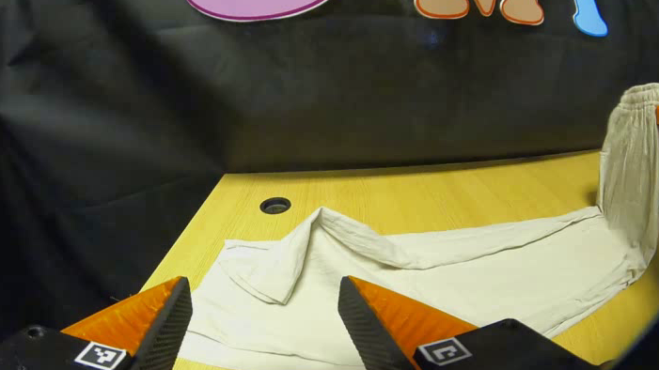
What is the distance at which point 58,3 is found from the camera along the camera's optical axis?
0.877 ft

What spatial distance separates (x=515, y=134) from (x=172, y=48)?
0.70 metres

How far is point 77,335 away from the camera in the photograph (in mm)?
65

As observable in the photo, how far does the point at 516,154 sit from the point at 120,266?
964 millimetres

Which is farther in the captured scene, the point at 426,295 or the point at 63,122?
the point at 63,122

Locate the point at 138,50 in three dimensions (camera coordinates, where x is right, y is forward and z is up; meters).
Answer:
(-0.308, 0.375, 0.252)

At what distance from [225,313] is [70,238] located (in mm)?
476

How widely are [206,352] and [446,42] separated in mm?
594

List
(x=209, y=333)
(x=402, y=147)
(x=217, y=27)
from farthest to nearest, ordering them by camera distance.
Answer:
1. (x=402, y=147)
2. (x=217, y=27)
3. (x=209, y=333)

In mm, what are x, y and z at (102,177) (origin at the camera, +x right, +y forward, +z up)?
(-445, 474, 4)

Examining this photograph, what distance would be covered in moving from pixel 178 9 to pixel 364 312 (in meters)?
0.50

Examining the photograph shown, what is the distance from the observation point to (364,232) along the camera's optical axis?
1.098 feet

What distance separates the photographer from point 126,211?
52.9 cm

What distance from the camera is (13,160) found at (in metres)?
0.34

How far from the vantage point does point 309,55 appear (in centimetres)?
43.5

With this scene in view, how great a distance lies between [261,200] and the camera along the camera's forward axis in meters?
0.54

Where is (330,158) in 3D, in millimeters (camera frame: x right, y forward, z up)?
(3, 587, 59)

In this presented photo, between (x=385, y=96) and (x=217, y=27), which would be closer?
(x=217, y=27)

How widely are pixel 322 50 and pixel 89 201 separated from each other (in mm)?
568

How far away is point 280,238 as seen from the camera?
429 millimetres

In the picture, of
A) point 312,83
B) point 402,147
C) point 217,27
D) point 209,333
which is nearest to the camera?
point 209,333

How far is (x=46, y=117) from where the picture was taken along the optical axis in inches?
14.30

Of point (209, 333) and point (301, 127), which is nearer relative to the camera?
point (209, 333)
